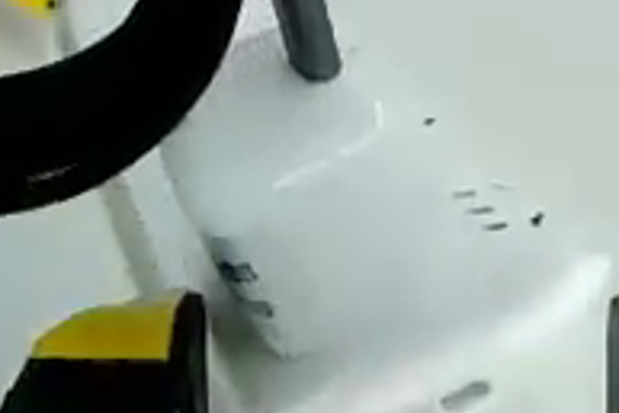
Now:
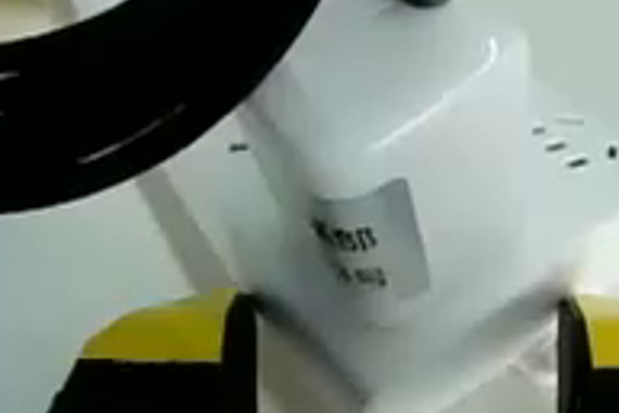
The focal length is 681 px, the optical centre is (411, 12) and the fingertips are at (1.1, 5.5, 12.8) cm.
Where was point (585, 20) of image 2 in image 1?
[559, 73]
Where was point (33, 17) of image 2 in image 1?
[23, 37]
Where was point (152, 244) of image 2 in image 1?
[106, 246]
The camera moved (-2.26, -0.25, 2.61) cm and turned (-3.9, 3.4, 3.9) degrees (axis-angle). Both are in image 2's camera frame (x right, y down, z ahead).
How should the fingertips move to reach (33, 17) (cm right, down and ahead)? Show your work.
Match in image 1: (23, 37)
Lens distortion: too large to triangulate
Estimated depth ≈ 22.7 cm
Right of the camera ≈ -14.1 cm
Down from the camera ≈ 0.2 cm
Offset = (right, down, depth) - fingertips = (-14.1, 0.2, 22.7) - (1.1, 5.5, 12.8) = (-15.2, -5.3, 9.9) cm
Between the fingers? no
